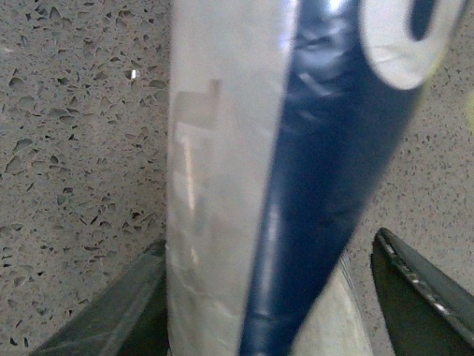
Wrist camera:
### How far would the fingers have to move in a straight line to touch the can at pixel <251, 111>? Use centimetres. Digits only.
4.4

